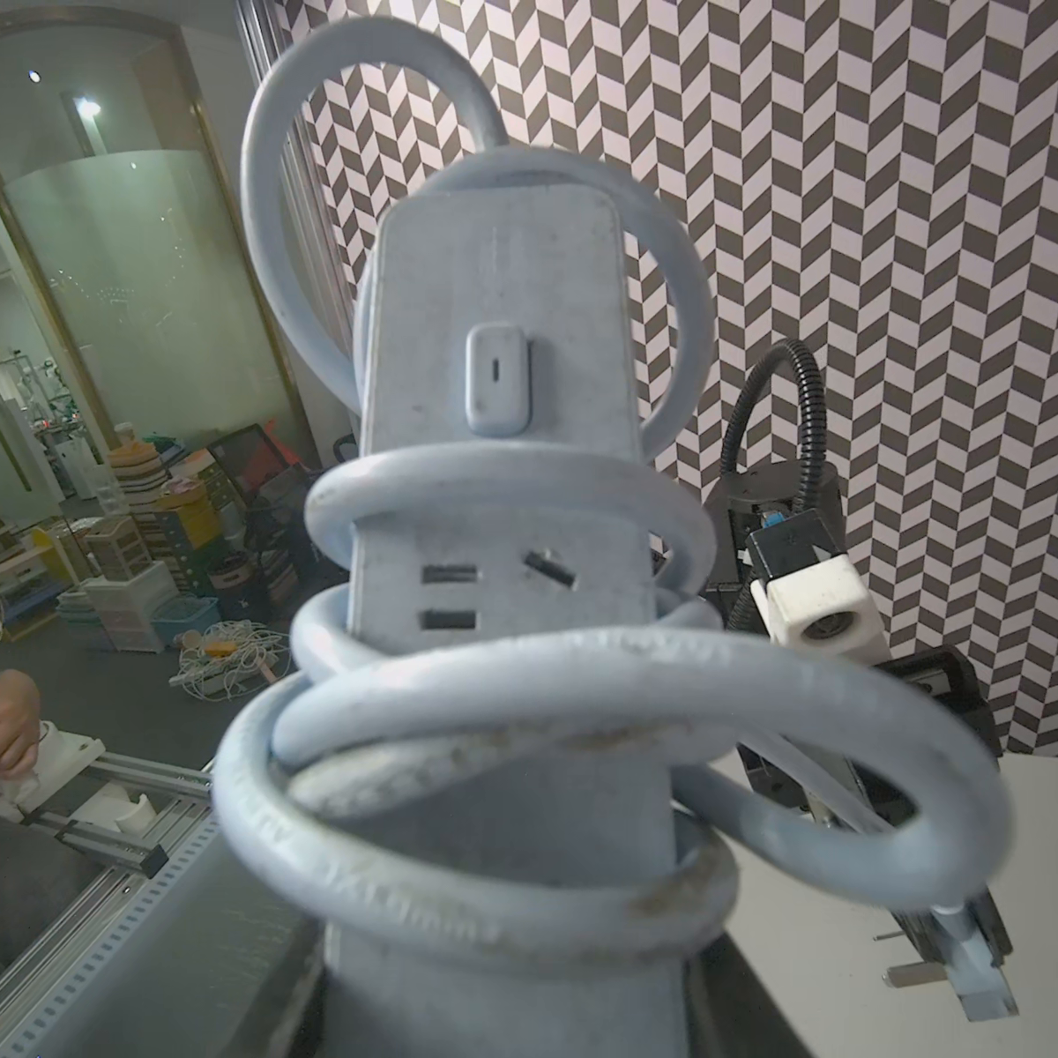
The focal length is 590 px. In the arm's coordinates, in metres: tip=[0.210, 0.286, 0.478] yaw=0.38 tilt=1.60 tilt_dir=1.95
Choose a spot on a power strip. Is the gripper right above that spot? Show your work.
Power strip: at (495, 367)
Where the gripper would land: (480, 888)
Offset right in the image ~ 0.014 m
Offset up in the image ~ 0.024 m
Image right, in the arm's axes = (cos(yaw), sin(yaw)) = (cos(0.38), sin(0.38)) = (0.929, 0.371)
Image up, in the arm's axes = (-sin(yaw), cos(yaw)) = (-0.371, 0.929)
Move = offset right * image right + offset up * image up = 0.014 * (0.929, 0.371) + 0.024 * (-0.371, 0.929) = (0.004, 0.027) m
Goal = tip + move = (0.210, 0.286) + (0.004, 0.027) = (0.214, 0.313) m
Distance to move = sqrt(0.004**2 + 0.027**2) = 0.027 m
Lined up (within 0.02 m)? 0.027 >= 0.02, so no
